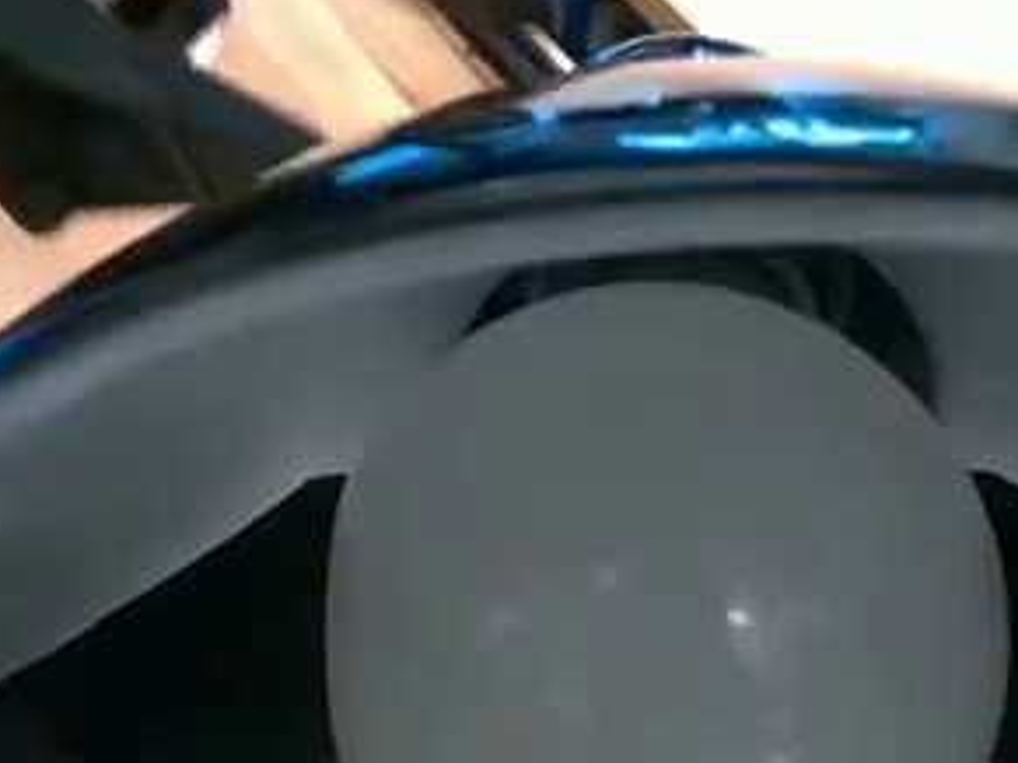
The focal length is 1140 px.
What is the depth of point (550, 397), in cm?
8.8
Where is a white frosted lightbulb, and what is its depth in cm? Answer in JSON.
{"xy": [634, 579], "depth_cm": 8.4}
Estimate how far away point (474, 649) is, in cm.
8.4
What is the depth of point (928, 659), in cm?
8.4
